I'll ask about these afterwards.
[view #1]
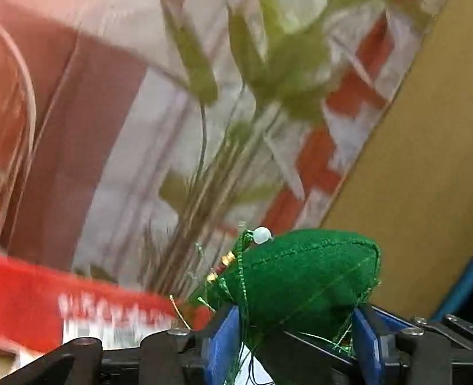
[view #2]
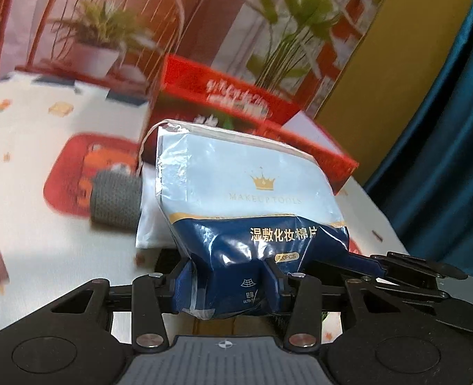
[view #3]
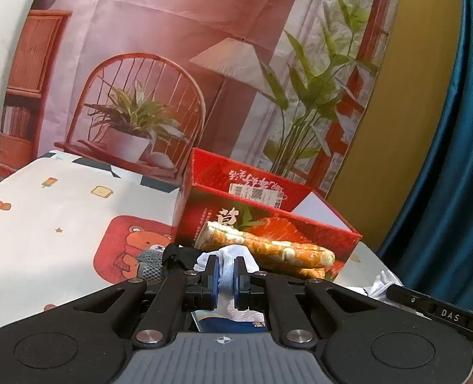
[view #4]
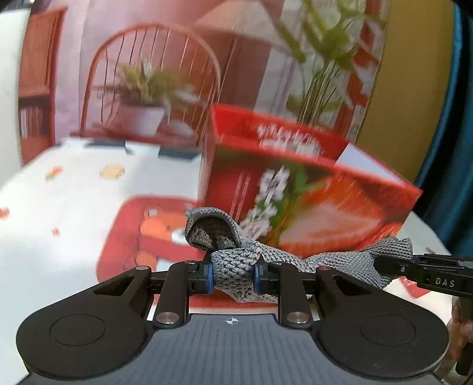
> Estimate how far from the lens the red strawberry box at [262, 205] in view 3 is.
approx. 13.5 inches
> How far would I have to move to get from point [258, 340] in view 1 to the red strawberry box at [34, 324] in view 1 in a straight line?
approx. 12.4 inches
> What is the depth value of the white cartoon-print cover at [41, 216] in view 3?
approx. 12.0 inches
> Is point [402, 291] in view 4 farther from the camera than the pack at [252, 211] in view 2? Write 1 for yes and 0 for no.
1
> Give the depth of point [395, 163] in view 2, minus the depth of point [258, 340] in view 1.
23.7 inches
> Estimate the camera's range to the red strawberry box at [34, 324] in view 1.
approx. 14.5 inches
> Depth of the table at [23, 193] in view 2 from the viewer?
approx. 7.6 inches
